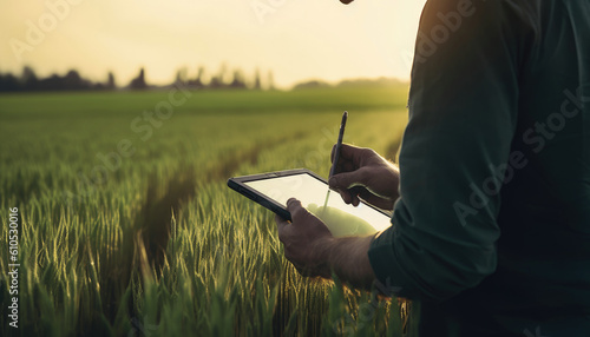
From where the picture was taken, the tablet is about 93.4cm away.
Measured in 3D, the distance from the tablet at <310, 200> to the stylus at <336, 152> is 8.0cm.
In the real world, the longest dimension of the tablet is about 22.8cm.
